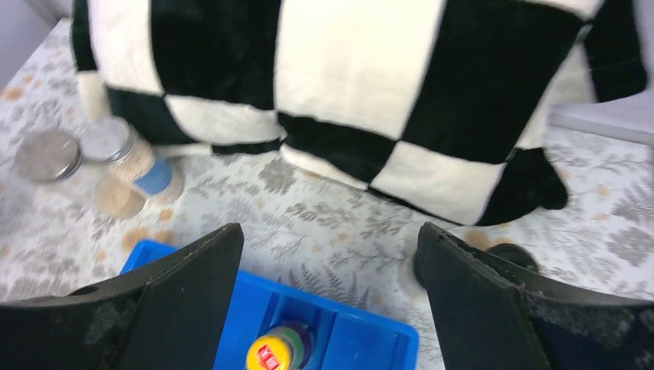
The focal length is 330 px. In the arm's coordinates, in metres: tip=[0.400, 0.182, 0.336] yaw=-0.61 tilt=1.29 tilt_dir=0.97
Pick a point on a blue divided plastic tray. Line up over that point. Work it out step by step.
Blue divided plastic tray: pixel (364, 341)
Going straight down, the gripper lands at: (336, 300)
Gap right in the image: about 0.035 m
Gap up in the image: about -0.050 m
Image right, in the arm's axes = (cos(yaw), sin(yaw)) = (cos(-0.61), sin(-0.61)) = (0.820, -0.573)
Image up, in the arm's axes = (-sin(yaw), cos(yaw)) = (0.573, 0.820)
Move = gap right * image right + gap up * image up = 0.035 * (0.820, -0.573) + (-0.050) * (0.573, 0.820) = (0.000, -0.061) m
Target = tip + move = (0.400, 0.182) + (0.000, -0.061) = (0.400, 0.121) m
Distance to move = sqrt(0.000^2 + (-0.061)^2) = 0.061 m
Already lined up (within 0.02 m)? 0.061 >= 0.02, so no
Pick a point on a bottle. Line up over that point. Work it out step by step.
Bottle: pixel (51, 165)
Going straight down, the gripper lands at: (336, 300)
Gap right in the image: about -0.312 m
Gap up in the image: about 0.126 m
Image right, in the arm's axes = (cos(yaw), sin(yaw)) = (cos(-0.61), sin(-0.61)) = (0.820, -0.573)
Image up, in the arm's axes = (-sin(yaw), cos(yaw)) = (0.573, 0.820)
Move = gap right * image right + gap up * image up = -0.312 * (0.820, -0.573) + 0.126 * (0.573, 0.820) = (-0.184, 0.282) m
Target = tip + move = (0.400, 0.182) + (-0.184, 0.282) = (0.216, 0.464) m
Distance to move = sqrt((-0.184)^2 + 0.282^2) = 0.337 m
Already lined up (within 0.02 m)? 0.337 >= 0.02, so no
